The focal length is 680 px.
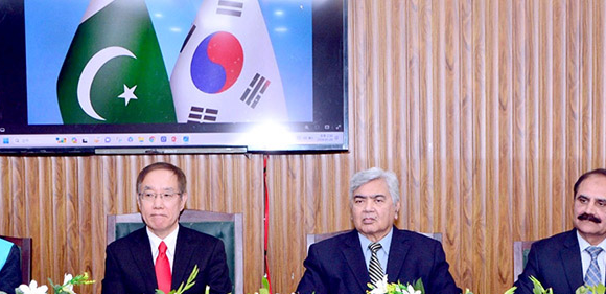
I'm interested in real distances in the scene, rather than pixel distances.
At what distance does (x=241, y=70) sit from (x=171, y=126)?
0.45 metres

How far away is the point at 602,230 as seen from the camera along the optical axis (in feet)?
9.07

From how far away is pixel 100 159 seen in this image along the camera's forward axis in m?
3.42

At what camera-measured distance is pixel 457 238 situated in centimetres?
354

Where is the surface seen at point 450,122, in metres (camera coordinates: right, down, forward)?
(0.75, -0.12, 3.51)

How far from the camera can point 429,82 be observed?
11.4ft

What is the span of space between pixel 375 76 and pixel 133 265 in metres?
1.56

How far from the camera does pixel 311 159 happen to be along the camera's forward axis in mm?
3494

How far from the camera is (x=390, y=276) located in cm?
263

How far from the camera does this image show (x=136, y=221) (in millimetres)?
2936

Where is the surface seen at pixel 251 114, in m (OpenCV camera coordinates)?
(-0.26, -0.16, 3.43)

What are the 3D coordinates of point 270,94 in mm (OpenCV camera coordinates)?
(-166, -263, 3429)

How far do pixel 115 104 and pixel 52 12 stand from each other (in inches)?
21.5

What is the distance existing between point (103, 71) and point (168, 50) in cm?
34

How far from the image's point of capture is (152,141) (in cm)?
339

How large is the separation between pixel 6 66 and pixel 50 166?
54cm

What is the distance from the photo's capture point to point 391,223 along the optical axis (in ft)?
8.99

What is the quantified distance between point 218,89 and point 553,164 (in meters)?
1.74
